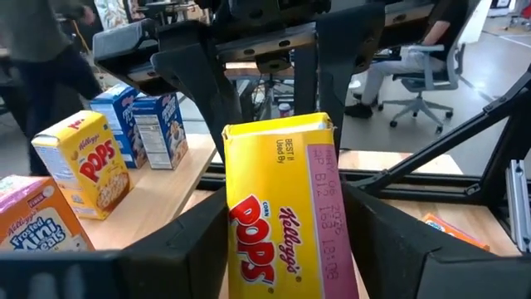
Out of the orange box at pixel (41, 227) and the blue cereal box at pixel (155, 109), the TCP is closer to the orange box.
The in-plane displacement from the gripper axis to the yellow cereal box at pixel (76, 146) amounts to 9.1 inches to the left and 1.7 inches down.
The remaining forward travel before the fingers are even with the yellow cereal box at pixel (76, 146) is 7.7 inches.
